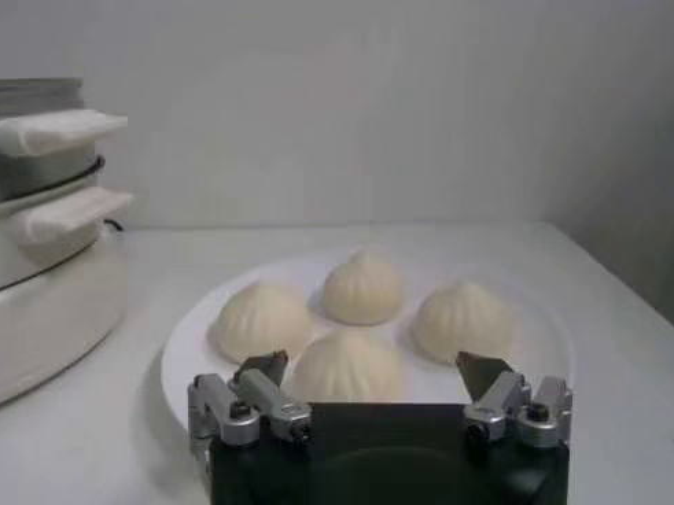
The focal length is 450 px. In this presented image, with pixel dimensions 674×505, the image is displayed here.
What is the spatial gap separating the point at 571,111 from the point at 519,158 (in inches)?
3.43

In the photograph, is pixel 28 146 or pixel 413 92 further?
pixel 413 92

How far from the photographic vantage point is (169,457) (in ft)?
0.940

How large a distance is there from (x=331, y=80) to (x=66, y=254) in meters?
0.384

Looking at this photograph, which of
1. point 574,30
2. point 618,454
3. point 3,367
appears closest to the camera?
point 618,454

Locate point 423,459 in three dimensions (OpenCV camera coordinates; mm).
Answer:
(26, 62, 133)

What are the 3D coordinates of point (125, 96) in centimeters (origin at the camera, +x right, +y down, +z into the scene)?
(-28.5, -21.0, 61.5)

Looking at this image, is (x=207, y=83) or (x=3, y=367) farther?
(x=207, y=83)

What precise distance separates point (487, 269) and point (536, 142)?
8.86 inches

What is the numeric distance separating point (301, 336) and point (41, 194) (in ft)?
0.694

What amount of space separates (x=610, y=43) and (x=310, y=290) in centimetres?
48.4

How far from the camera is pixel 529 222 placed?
656 mm

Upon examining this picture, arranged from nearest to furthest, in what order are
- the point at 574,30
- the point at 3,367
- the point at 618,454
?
the point at 618,454
the point at 3,367
the point at 574,30

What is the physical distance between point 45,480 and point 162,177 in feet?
1.504

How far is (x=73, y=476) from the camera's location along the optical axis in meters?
0.277

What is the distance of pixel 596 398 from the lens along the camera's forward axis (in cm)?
32.0

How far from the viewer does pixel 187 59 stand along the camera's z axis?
0.591 m

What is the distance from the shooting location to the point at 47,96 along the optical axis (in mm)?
318

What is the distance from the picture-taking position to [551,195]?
0.633 m

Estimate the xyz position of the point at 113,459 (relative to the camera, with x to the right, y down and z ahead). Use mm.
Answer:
(-142, 131, 287)

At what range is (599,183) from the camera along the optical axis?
623 mm

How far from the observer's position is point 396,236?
0.633 m

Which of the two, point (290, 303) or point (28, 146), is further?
point (290, 303)
